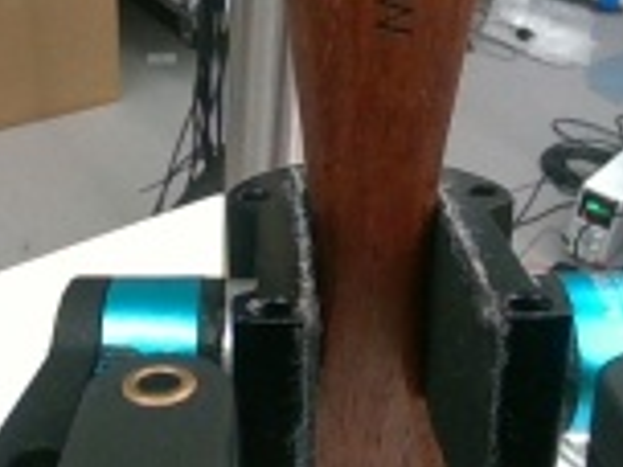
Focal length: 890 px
**What depth would a depth sensor at the camera report for the spot at pixel (375, 88)?**
0.083 m.

**distance from the spot at pixel (461, 206) to the spot at pixel (375, 88)?**
Looks like 0.019 m.

**How big is the depth gap between the spot at pixel (137, 100) and the spot at pixel (424, 223)?**
By about 2.004 m.

**Looking at this photo, is the spot at pixel (125, 268) or the spot at pixel (461, 206) farther from where the picture was taken?**
The spot at pixel (125, 268) is the farther one.

**How much distance separates the camera from the spot at pixel (2, 284)?**
Close to 0.577 m.

**At what distance from the camera does the spot at pixel (403, 317) appear?**
I'd say 0.098 m.

